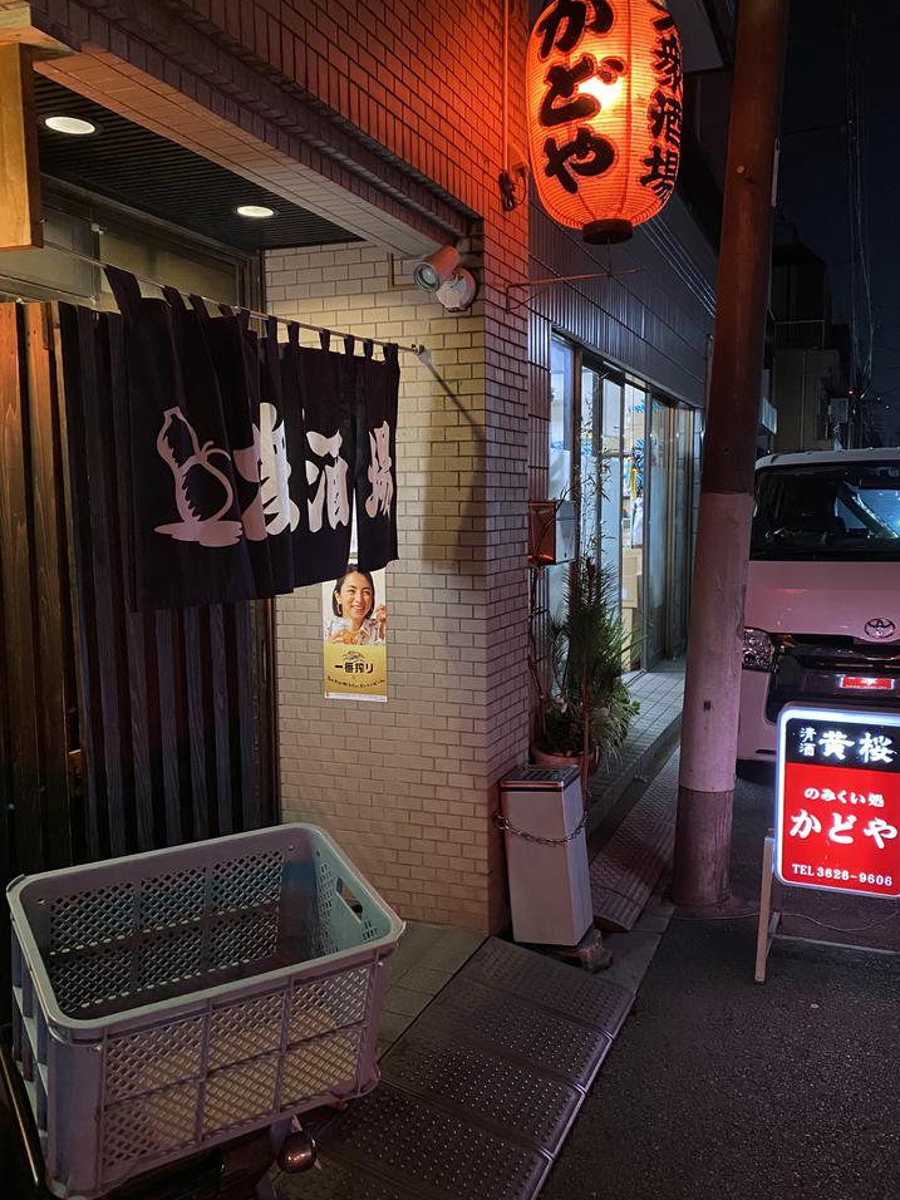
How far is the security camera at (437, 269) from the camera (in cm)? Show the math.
Edges: (416, 286), (458, 249)
True size ≈ 29.3 cm
Size in pixels = √((458 − 416)² + (286 − 249)²) = 56 px
Focal length ≈ 930 px
Depth = focal length × true size ÷ size in pixels = 930 × 29.3 ÷ 56 = 486.6 cm
